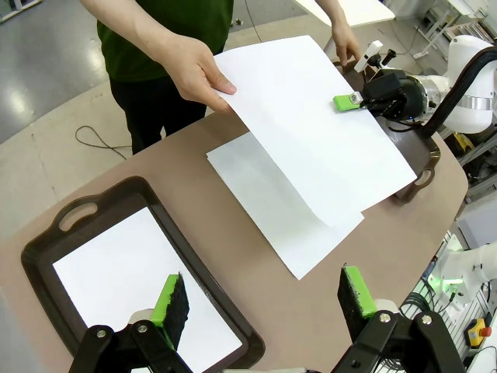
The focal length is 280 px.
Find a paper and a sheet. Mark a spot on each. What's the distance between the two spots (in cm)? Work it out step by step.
Paper: pixel (300, 238), depth ≈ 53.4 cm
Sheet: pixel (344, 166), depth ≈ 35.9 cm
Gap in the image plane ≈ 12.9 cm
Depth gap = 53.4 − 35.9 = 17.5 cm
Distance = √(gap in the image plane² + depth gap²) = √(12.9² + 17.5²) = 21.7 cm
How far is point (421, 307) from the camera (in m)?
0.692
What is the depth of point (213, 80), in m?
0.349
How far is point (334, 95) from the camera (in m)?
0.397
